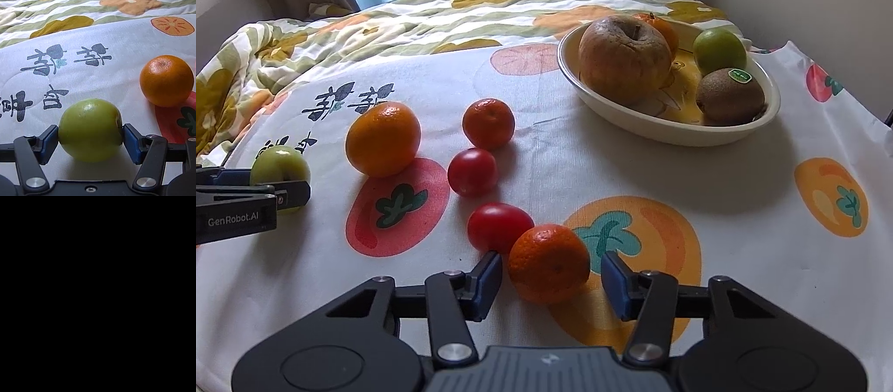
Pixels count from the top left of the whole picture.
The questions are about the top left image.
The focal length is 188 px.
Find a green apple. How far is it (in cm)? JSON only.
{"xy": [90, 129], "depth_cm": 12.6}
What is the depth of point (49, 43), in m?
0.300
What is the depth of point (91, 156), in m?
0.131
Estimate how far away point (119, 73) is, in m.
0.238
